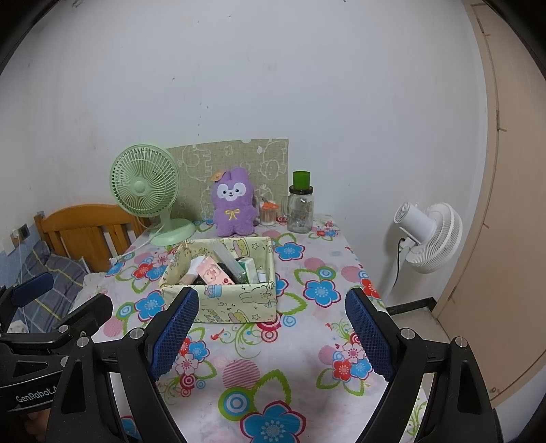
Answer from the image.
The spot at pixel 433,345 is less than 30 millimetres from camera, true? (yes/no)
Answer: No
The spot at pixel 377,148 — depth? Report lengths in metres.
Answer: 0.660 metres
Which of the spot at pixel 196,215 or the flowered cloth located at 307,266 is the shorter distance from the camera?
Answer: The flowered cloth located at 307,266
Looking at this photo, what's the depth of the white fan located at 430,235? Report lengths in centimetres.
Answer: 59.8 centimetres
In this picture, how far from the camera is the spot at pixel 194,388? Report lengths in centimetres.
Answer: 23.6 centimetres
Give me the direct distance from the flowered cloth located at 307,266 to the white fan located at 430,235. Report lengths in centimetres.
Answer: 49.8 centimetres
